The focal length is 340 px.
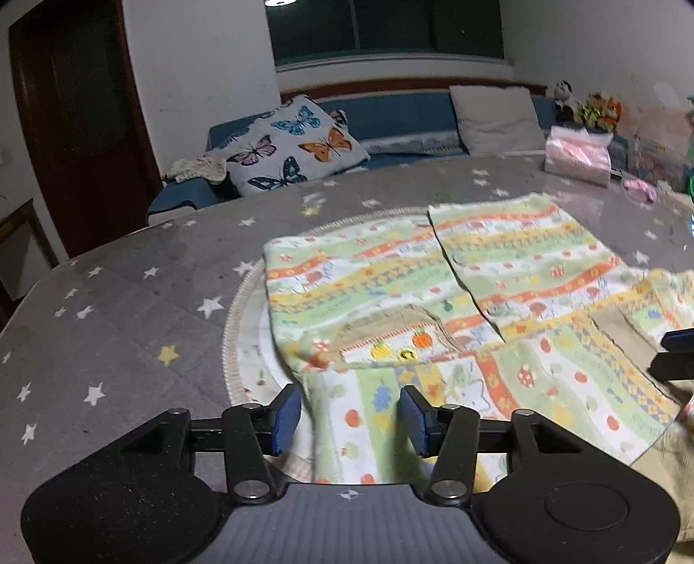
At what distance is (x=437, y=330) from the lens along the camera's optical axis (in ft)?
0.716

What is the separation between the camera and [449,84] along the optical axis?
201.1 centimetres

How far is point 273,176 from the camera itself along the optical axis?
1.349 m

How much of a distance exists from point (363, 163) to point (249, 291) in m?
1.378

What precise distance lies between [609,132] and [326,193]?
2.242 meters

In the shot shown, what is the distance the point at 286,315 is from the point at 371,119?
1.725 m

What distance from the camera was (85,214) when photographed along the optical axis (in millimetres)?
1744

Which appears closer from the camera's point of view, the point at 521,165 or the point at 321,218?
the point at 321,218

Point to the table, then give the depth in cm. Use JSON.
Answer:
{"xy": [121, 309], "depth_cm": 29.5}

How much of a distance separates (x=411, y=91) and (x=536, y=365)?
201.8 cm

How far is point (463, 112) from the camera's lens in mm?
1707

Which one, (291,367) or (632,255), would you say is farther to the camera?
(632,255)

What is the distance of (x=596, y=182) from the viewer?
0.430 metres

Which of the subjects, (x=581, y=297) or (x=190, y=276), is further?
(x=190, y=276)

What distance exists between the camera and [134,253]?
40.9 cm

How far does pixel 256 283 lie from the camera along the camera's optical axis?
29.6 centimetres

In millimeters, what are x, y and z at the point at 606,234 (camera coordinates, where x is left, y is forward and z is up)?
(-295, 299, 61)

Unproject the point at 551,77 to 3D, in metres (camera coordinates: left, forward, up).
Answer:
(-1.581, 1.932, 1.653)
